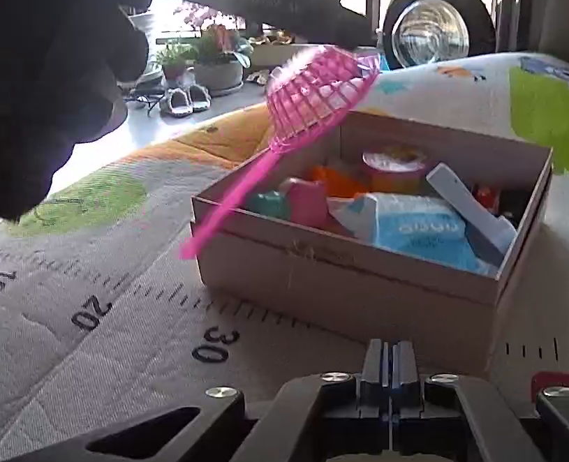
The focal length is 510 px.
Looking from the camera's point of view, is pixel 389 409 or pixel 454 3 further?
pixel 454 3

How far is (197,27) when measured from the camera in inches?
100.66

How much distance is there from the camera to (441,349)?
0.268 meters

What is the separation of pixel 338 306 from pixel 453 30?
66.95 inches

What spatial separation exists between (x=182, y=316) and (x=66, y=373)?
8.7 centimetres

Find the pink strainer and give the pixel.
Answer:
(321,92)

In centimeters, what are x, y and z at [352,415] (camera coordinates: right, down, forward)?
(1.1, 3.3, 8.9)

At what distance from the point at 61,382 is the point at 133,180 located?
0.884ft

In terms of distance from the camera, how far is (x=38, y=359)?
1.006 feet

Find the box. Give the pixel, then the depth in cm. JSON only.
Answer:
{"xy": [380, 259], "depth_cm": 26.3}

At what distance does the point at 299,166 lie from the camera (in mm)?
418

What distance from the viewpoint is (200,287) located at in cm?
36.0

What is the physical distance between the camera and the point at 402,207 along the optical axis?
342 millimetres

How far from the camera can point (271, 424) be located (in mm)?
78

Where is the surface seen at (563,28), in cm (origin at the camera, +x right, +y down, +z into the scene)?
(47.7, -36.3, 76.9)

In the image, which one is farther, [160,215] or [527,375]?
[160,215]

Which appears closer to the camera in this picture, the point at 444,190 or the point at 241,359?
the point at 241,359

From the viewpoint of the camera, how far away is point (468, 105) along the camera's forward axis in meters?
0.576

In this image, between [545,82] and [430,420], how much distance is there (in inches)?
25.63
